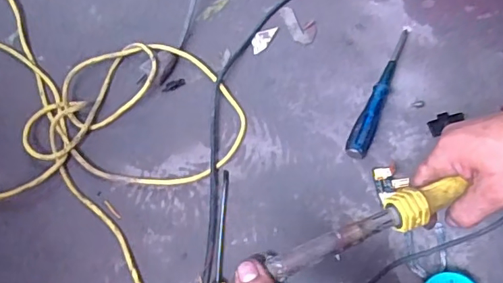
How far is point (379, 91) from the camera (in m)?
0.616
